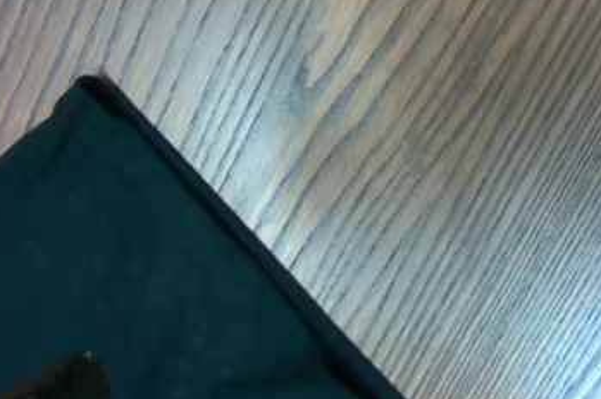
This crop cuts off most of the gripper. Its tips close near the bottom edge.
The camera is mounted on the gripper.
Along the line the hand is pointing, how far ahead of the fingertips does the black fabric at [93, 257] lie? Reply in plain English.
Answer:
The black fabric at [93, 257] lies ahead of the gripper tips, along the gripper axis, by 12.4 cm.
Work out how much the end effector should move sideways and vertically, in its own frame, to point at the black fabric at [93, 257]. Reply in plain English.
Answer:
The sideways and vertical offset from the gripper's axis to the black fabric at [93, 257] is 11.5 cm left and 5.6 cm down.
